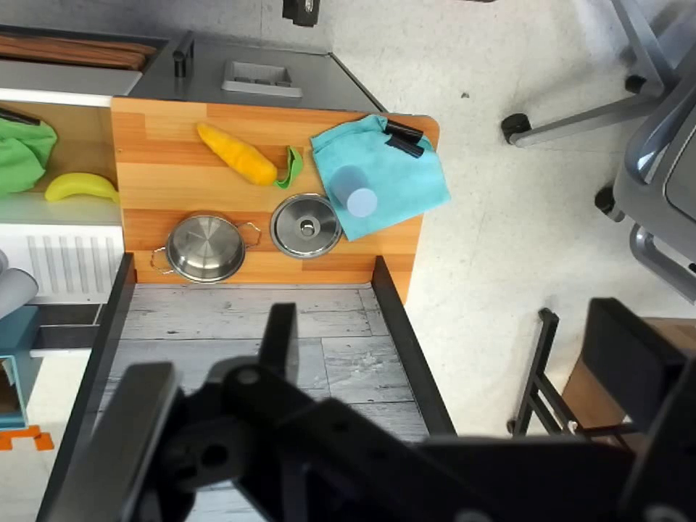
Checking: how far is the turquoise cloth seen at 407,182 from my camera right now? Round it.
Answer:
The camera sees the turquoise cloth seen at 407,182 at a depth of 65 cm.
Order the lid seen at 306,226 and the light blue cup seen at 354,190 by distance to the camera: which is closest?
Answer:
From the camera's viewpoint, the closer of the lid seen at 306,226 and the light blue cup seen at 354,190 is the light blue cup.
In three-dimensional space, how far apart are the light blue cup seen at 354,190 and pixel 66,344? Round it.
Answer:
In the real scene, the light blue cup seen at 354,190 and pixel 66,344 are separated by 40 cm, point to point.
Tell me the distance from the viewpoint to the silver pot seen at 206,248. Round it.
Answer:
The silver pot seen at 206,248 lies at roughly 70 cm from the camera.
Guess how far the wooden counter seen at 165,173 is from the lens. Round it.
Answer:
Seen from the camera, the wooden counter seen at 165,173 lies at a depth of 65 cm.
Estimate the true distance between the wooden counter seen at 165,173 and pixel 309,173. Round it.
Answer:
The direct distance between the wooden counter seen at 165,173 and pixel 309,173 works out to 18 cm.
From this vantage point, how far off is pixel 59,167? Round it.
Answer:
The z-distance from the camera to pixel 59,167 is 72 cm.
